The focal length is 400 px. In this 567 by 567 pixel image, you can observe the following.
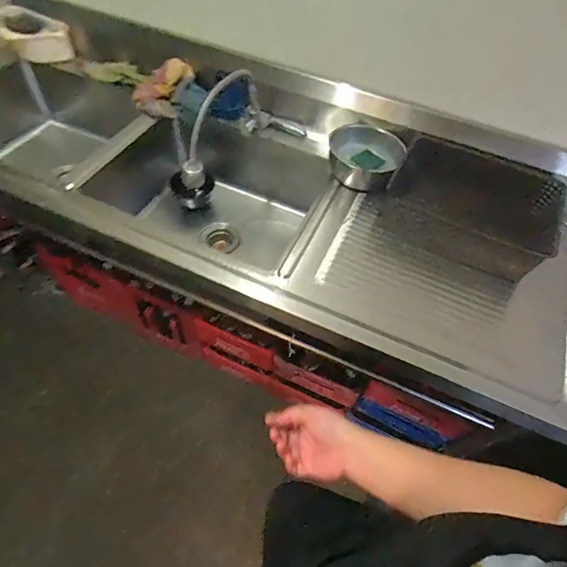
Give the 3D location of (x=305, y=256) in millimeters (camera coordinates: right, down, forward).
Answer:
(46, -56, 823)

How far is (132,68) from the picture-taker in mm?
1185

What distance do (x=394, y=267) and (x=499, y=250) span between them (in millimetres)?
206

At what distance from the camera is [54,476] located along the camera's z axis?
184.8 cm

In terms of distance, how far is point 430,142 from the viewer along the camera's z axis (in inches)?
38.42

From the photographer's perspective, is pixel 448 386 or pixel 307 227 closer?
pixel 448 386

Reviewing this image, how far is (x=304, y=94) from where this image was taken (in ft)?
3.722

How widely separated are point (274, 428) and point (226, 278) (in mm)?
353

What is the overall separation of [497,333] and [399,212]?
0.323 meters

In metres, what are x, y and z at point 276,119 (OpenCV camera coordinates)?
(-0.020, -0.442, 1.072)

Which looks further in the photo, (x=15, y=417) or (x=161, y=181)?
(x=15, y=417)

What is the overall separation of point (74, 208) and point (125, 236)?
0.472 ft

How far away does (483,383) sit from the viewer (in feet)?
2.275

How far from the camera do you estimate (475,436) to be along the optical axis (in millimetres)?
958

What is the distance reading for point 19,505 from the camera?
169.0cm

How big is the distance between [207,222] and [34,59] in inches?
29.04

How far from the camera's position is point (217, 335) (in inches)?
48.51

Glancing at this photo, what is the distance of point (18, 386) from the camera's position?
195.3 cm

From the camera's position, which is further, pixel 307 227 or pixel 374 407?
pixel 374 407

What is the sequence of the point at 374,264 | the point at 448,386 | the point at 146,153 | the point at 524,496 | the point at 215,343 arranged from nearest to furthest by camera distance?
the point at 524,496 < the point at 448,386 < the point at 374,264 < the point at 146,153 < the point at 215,343

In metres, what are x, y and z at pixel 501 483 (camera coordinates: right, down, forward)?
(0.214, 0.196, 0.391)

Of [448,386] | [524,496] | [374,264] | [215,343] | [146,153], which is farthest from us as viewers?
[215,343]

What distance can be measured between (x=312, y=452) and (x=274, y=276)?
1.255 feet
